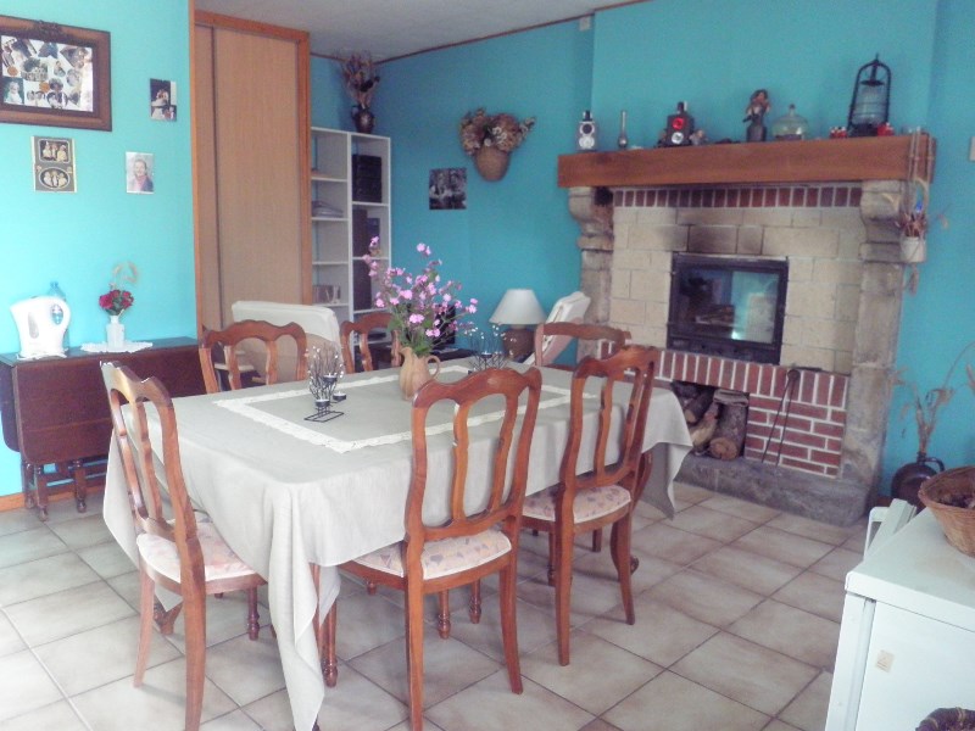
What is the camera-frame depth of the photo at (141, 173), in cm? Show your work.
Edge pixels: (139, 152), (140, 194)
Actual size across the line of sight ~ 20.6 cm
Size in the image = sqrt((140 - 139)**2 + (194 - 152)**2) = 42 px
Focal length ~ 730 px
Distance from the camera = focal length * actual size / size in the image = 730 * 20.6 / 42 = 358.0 cm
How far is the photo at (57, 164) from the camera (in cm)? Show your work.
Edge pixels: (53, 137), (53, 192)
Actual size across the line of sight ~ 25.2 cm
Size in the image = 192 - 137 = 55 px
Distance from the camera = focal length * actual size / size in the image = 730 * 25.2 / 55 = 334.5 cm
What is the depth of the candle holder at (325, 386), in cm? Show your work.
Edge pixels: (324, 342), (324, 421)
Actual size across the line of sight ~ 23.9 cm
Size in the image = 421 - 342 = 79 px
Distance from the camera = focal length * actual size / size in the image = 730 * 23.9 / 79 = 220.8 cm
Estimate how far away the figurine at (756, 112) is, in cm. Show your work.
Edge pixels: (760, 89), (753, 142)
Actual size across the line of sight ~ 26.7 cm
Size in the image = sqrt((760 - 753)**2 + (142 - 89)**2) = 53 px
Distance from the camera = focal length * actual size / size in the image = 730 * 26.7 / 53 = 367.8 cm
